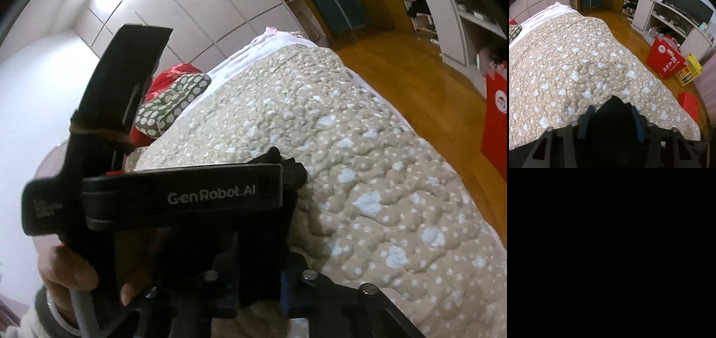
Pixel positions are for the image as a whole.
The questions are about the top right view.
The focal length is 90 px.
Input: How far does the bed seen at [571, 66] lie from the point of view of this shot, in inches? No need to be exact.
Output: 6 in
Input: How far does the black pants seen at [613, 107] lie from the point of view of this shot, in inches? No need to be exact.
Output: 4 in
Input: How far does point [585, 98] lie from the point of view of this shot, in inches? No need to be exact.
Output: 5 in
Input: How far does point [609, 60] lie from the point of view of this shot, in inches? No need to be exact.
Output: 6 in
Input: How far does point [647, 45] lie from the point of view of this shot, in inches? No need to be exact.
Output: 44 in
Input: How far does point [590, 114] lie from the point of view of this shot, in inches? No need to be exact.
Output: 4 in
